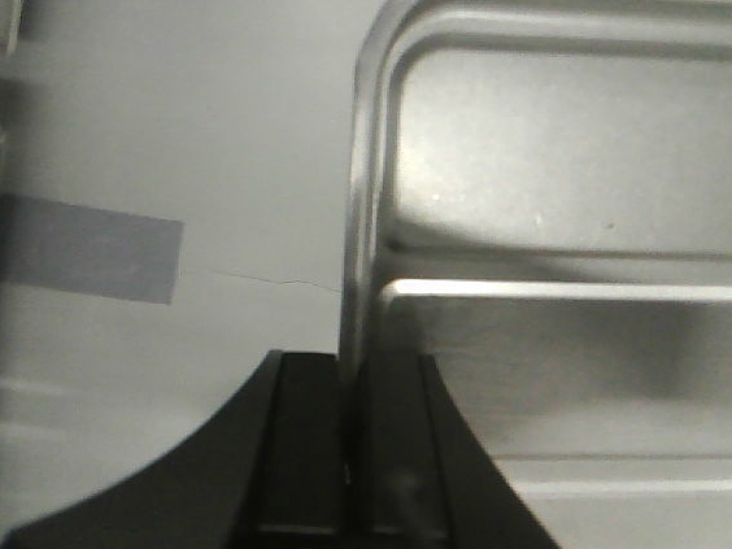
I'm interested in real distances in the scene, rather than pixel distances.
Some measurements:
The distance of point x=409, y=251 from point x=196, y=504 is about 3 inches.
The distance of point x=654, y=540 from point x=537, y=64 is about 5 inches.
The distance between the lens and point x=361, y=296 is 5 inches.
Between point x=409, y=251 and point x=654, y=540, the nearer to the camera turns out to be point x=409, y=251.
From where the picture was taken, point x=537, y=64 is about 6 inches away.
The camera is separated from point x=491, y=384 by 5 inches.
